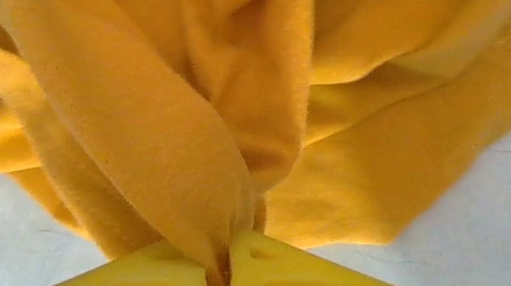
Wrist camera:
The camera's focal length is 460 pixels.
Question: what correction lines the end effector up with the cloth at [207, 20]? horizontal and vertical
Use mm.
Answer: Left 3 mm and up 28 mm

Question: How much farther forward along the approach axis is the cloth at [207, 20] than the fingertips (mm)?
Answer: 65 mm

